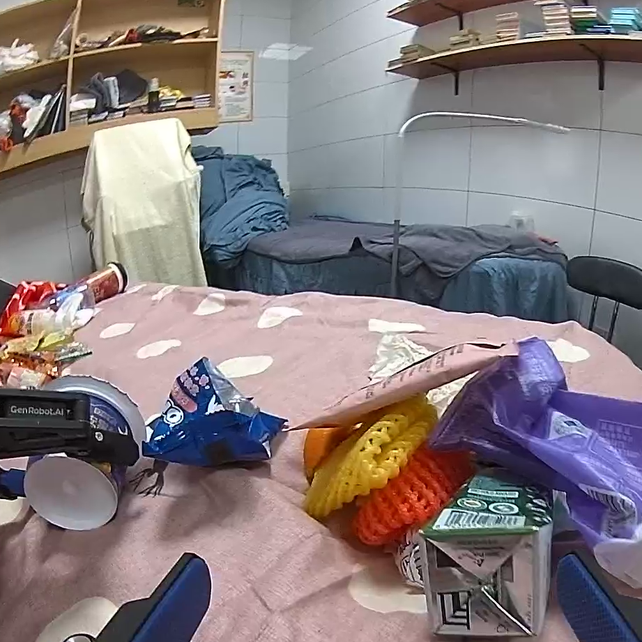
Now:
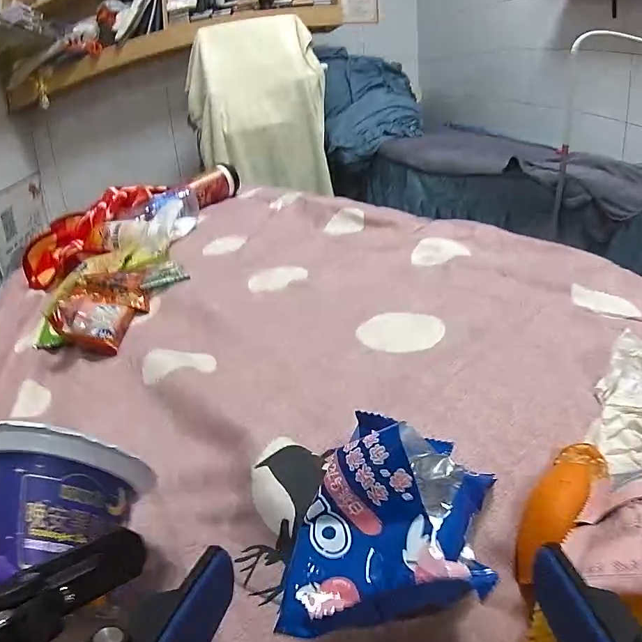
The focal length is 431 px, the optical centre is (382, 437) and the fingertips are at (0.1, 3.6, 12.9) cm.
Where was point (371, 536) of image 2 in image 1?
[192, 412]
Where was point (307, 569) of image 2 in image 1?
[161, 436]
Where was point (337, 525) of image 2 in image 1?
[176, 412]
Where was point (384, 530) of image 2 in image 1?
[198, 407]
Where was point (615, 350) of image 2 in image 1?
[380, 345]
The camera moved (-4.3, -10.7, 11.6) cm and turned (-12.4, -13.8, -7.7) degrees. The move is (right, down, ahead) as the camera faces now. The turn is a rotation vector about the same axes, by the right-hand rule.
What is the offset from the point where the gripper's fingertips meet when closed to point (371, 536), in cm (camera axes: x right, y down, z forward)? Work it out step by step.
Same point in image 1: (192, 412)
Lens distortion: noticeable, but triangulation still works here
With the camera's turn undone = (192, 412) rotated by (12.4, 13.8, 7.7) degrees = (312, 303)
Disparity in y = 303 - 536 = -233 px
Pixels from centre = 303 - 437 = -134 px
Depth = (focal length × move down - pixels from centre × move ahead) / disparity = (431 × (-10.7) - (-134) × 11.6) / (-233) = (-4611.7 - (-1554.4)) / (-233) = -3057.3 / (-233) = 13.1 cm
Right of the camera = (x - centre x) × depth / focal length = (371 - 382) × 13.1 / 431 = -0.3 cm
Down from the camera = (y - centre y) × depth / focal length = (536 - 437) × 13.1 / 431 = 3.0 cm
From the fingertips = (right, down, depth) - fingertips = (-0.3, 3.0, 13.1) - (0.1, 3.6, 12.9) = (-0.4, -0.6, 0.2) cm
Between the fingers? yes
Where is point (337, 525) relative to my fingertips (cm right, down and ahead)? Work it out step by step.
Same point in image 1: (176, 412)
Lens distortion: noticeable, but triangulation still works here
With the camera's turn undone = (176, 412) rotated by (12.4, 13.8, 7.7) degrees = (298, 301)
Disparity in y = 301 - 525 = -224 px
Pixels from centre = 301 - 437 = -136 px
Depth = (focal length × move down - pixels from centre × move ahead) / disparity = (431 × (-10.7) - (-136) × 11.6) / (-224) = (-4611.7 - (-1577.6)) / (-224) = -3034.1 / (-224) = 13.5 cm
Right of the camera = (x - centre x) × depth / focal length = (337 - 382) × 13.5 / 431 = -1.4 cm
Down from the camera = (y - centre y) × depth / focal length = (525 - 437) × 13.5 / 431 = 2.8 cm
From the fingertips = (right, down, depth) - fingertips = (-1.4, 2.8, 13.5) - (0.1, 3.6, 12.9) = (-1.5, -0.8, 0.6) cm
Between the fingers? maybe
